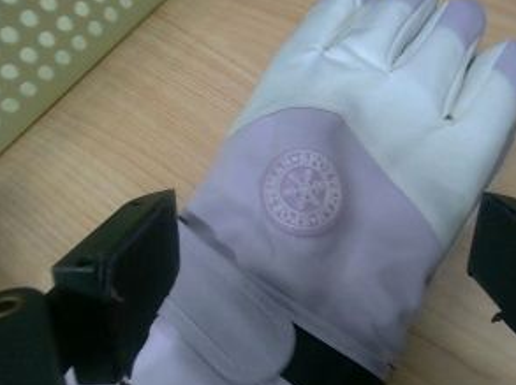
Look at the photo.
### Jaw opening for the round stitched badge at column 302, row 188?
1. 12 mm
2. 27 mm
2

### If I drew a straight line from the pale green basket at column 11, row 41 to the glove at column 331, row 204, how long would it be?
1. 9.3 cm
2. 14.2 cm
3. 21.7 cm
3

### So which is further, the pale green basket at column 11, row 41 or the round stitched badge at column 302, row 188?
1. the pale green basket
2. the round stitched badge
1

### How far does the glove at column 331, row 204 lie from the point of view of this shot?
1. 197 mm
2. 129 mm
2

